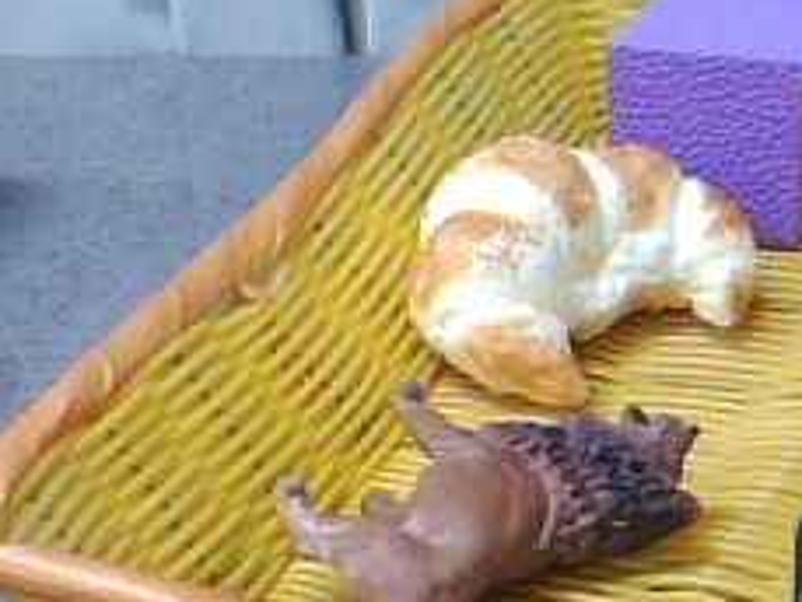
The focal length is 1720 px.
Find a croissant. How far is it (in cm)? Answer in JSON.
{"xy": [544, 239], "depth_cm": 46.8}
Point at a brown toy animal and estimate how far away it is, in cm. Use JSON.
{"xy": [523, 495], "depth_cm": 38.4}
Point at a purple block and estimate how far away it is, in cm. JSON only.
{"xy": [733, 71], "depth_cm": 49.6}
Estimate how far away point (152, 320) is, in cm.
42.3
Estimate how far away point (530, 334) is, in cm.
45.7
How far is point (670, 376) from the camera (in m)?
0.478
